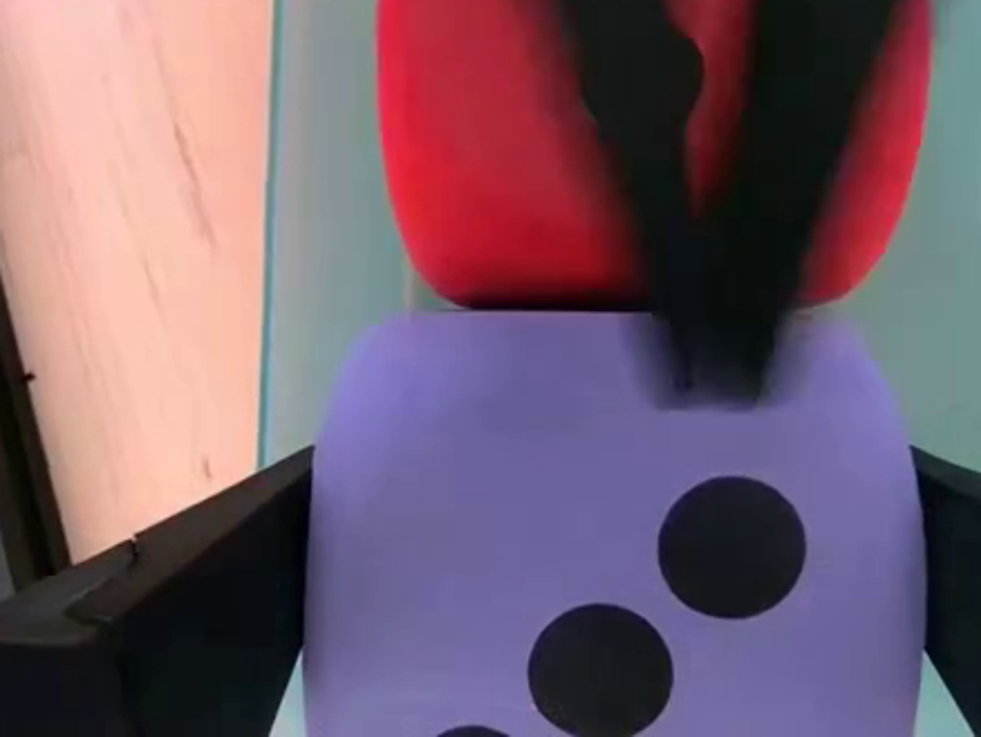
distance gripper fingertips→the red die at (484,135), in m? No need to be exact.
Approx. 0.05 metres.
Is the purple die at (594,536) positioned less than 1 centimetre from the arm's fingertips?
No.
